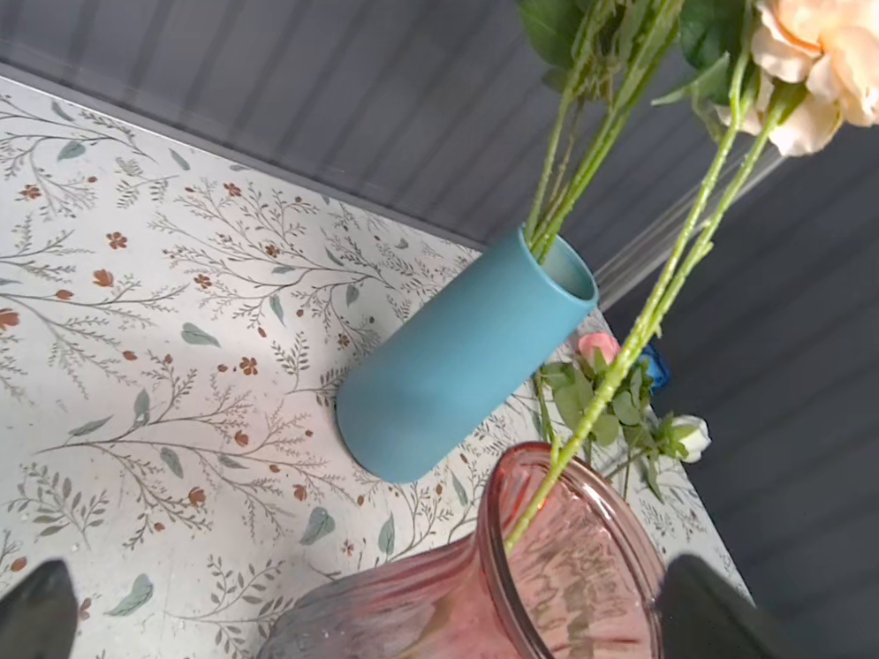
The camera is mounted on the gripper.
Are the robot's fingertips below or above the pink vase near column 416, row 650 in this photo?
above

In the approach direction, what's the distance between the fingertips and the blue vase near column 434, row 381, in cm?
27.4

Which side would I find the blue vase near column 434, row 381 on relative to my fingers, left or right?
right

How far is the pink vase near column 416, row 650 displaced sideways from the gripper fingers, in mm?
right by 22

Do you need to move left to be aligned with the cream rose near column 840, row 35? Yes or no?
no

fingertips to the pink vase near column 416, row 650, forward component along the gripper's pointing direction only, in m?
0.096

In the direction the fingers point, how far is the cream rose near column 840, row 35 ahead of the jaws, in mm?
170

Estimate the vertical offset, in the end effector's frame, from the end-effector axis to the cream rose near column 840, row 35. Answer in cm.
up by 5.5

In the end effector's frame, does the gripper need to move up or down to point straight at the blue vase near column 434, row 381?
down

